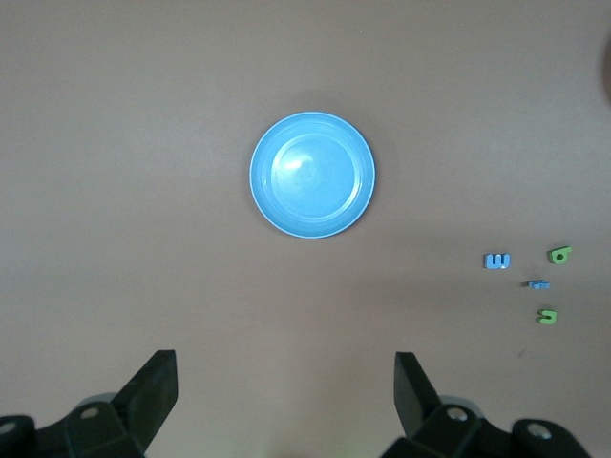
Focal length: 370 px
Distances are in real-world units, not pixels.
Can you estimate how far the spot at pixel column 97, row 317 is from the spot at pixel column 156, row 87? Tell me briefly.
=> It's about 416 mm.
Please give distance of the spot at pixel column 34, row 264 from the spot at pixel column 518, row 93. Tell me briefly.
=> I'd say 871 mm.
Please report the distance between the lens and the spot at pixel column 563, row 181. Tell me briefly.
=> 597 mm.
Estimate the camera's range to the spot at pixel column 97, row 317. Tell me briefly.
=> Depth: 662 mm.
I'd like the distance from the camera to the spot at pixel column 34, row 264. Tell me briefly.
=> It's about 654 mm away.
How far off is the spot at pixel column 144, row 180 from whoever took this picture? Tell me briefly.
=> About 626 mm from the camera.
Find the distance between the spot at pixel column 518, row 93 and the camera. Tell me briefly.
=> The depth is 582 mm.
